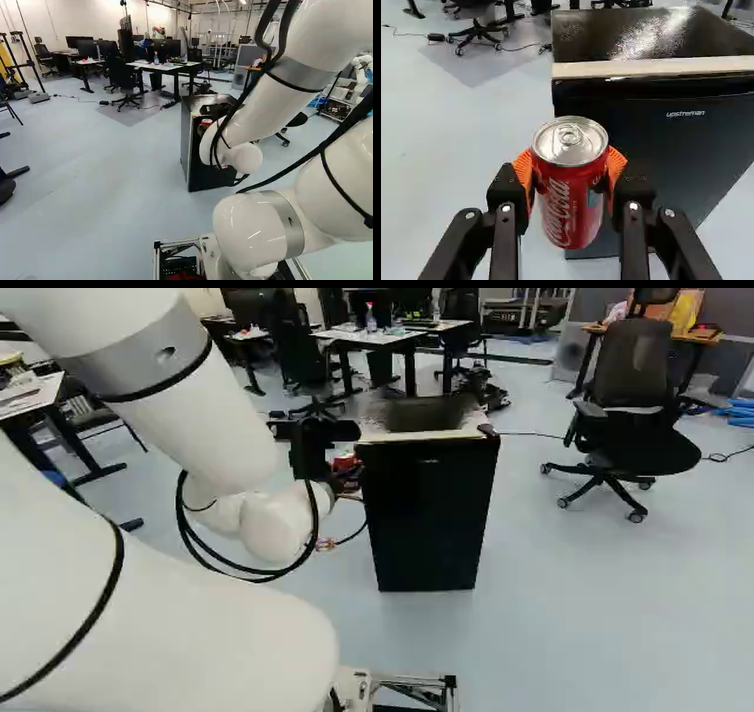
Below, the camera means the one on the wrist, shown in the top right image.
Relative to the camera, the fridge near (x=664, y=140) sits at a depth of seventeen inches.
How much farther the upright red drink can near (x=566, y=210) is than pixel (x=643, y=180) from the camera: one inch.
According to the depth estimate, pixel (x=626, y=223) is five inches from the camera.
